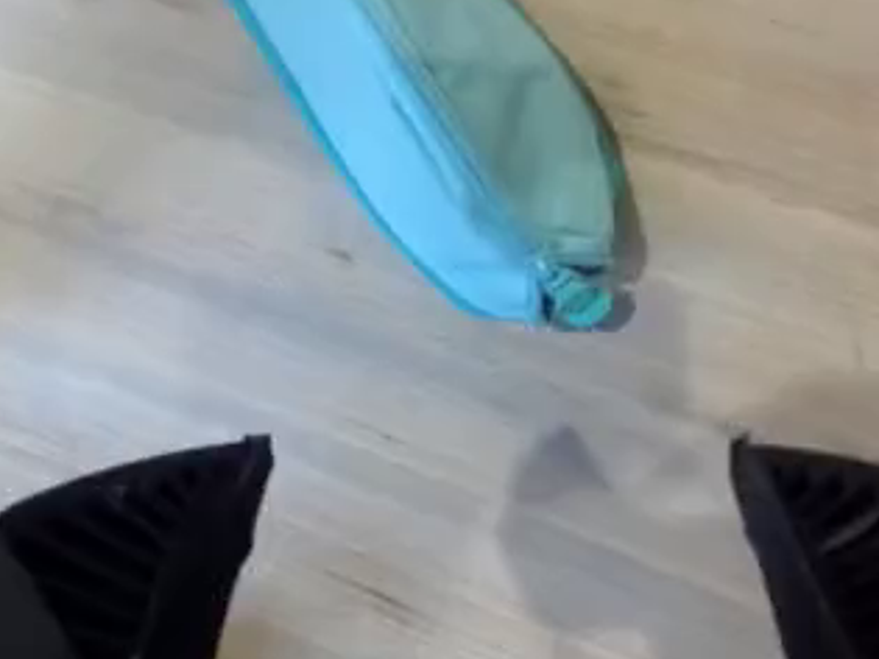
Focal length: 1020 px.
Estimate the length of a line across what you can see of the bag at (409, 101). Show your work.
Physical span ≈ 8.4 cm
Endpoints: (330, 156), (528, 20)
Span in the image = √((528 - 330)² + (156 - 20)²) = 240 px
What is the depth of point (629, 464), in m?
0.388
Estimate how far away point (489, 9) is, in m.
0.351
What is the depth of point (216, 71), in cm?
42.8
